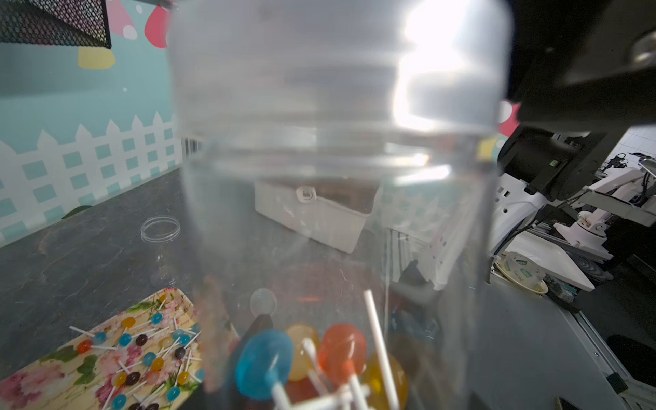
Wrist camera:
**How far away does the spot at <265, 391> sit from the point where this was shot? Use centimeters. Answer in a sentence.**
Seen from the camera, the spot at <265, 391> lies at a depth of 8.0 centimeters.

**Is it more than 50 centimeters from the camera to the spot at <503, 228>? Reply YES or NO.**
NO

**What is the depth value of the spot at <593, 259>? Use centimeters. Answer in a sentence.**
The distance between the lens and the spot at <593, 259> is 95.6 centimeters.

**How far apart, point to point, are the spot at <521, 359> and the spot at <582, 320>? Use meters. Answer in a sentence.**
Taking depth into account, the spot at <521, 359> and the spot at <582, 320> are 0.333 meters apart.

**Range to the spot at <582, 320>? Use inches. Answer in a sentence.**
The estimated depth of the spot at <582, 320> from the camera is 25.3 inches.

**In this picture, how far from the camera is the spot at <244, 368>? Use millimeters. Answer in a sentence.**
In this image, the depth of the spot at <244, 368> is roughly 65 millimeters.

